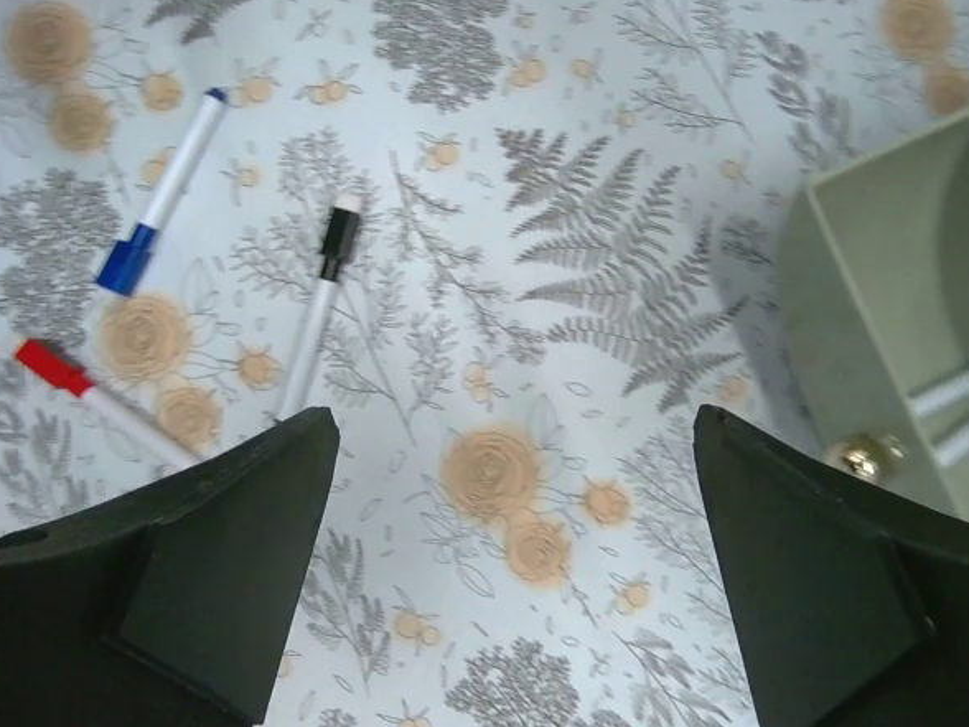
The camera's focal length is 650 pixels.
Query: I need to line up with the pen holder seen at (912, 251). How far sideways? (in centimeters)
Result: right: 17.9
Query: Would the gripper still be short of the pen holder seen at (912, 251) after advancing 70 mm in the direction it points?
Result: yes
